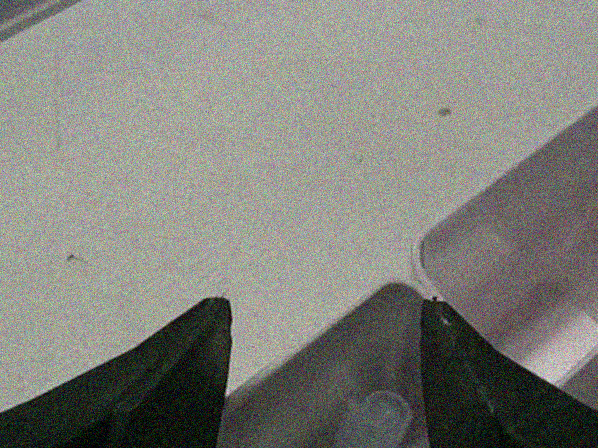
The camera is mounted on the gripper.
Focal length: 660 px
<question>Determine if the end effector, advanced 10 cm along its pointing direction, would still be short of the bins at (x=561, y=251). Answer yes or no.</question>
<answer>no</answer>
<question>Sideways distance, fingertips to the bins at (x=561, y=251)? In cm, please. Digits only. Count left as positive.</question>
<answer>-9.3</answer>
